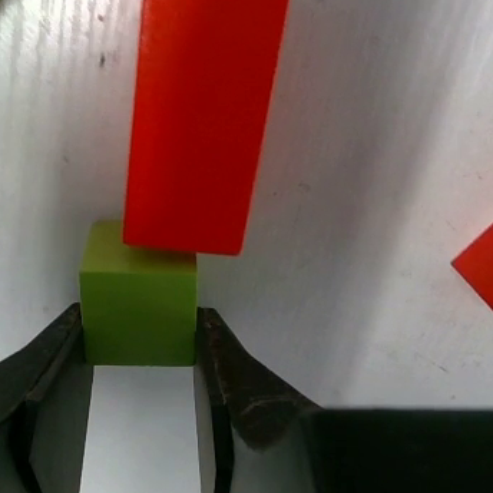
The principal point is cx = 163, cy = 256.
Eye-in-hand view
Input: Position of the red bar w.r.t. the fingertips, camera axes x right, y down, z forward, in millimetres.
Output: (13, -42, -48)
